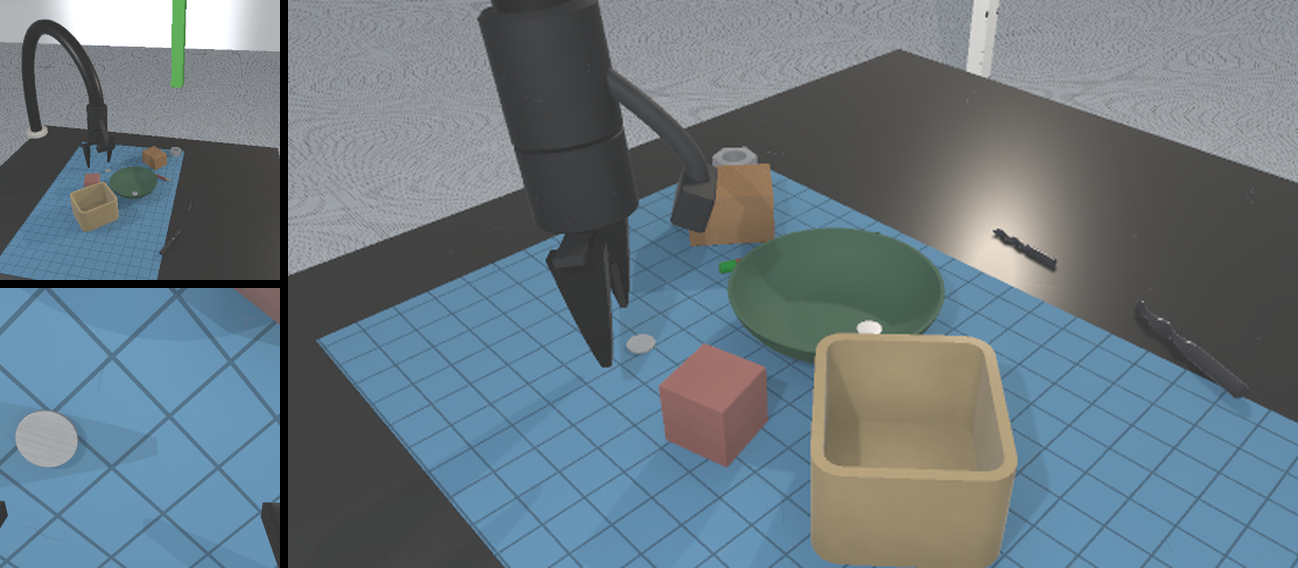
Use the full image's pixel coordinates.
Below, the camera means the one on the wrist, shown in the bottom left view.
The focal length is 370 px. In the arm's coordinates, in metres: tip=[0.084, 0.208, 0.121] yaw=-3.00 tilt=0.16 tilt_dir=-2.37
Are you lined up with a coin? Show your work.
Coin: pixel (46, 438)
Where the gripper would land: (131, 460)
Gap right in the image ≈ -0.030 m
Gap up in the image ≈ 0.011 m
Image right, in the arm's axes = (cos(yaw), sin(yaw)) = (cos(-3.00), sin(-3.00)) = (-0.990, -0.141)
Image up, in the arm's axes = (-sin(yaw), cos(yaw)) = (0.141, -0.990)
Move = gap right × image right + gap up × image up = -0.030 × (-0.990, -0.141) + 0.011 × (0.141, -0.990) = (0.031, -0.007) m
Goal = tip + move = (0.084, 0.208) + (0.031, -0.007) = (0.115, 0.201) m
Distance to move = √(0.031² + (-0.007)²) = 0.032 m
Lined up (within 0.02 m)? 0.032 ≥ 0.02, so no
